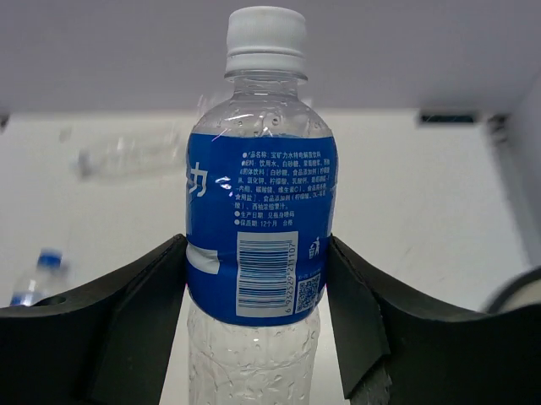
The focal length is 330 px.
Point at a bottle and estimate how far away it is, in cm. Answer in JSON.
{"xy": [262, 159], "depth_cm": 10.5}
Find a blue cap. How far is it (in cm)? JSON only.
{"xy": [49, 257], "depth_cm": 51.2}
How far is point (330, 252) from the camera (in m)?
0.135
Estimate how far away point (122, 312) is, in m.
0.081
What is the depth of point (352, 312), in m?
0.099
